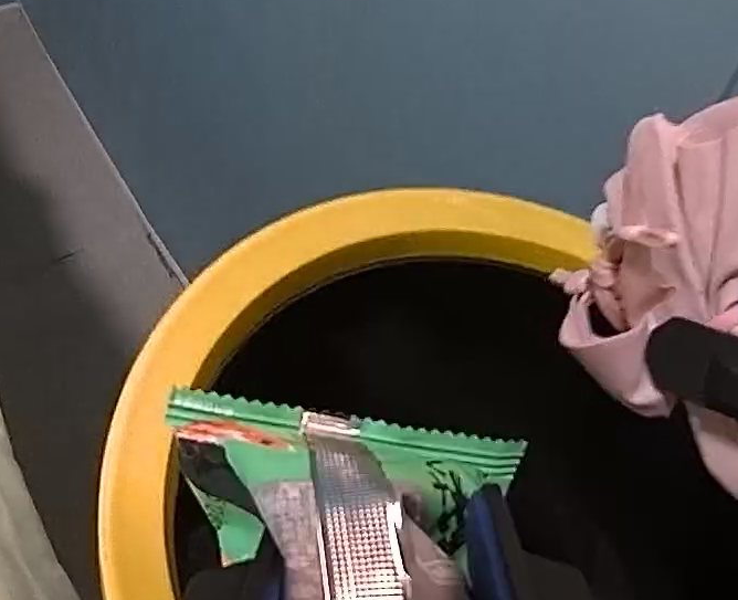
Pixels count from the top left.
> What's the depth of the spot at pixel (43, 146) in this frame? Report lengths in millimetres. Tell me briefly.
That's 1048 millimetres.
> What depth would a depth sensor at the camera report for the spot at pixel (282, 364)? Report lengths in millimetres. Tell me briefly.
About 244 millimetres.
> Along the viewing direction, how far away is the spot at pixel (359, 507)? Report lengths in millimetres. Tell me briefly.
Estimated at 101 millimetres.
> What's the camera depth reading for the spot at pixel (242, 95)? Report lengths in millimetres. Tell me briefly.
It's about 621 millimetres away.
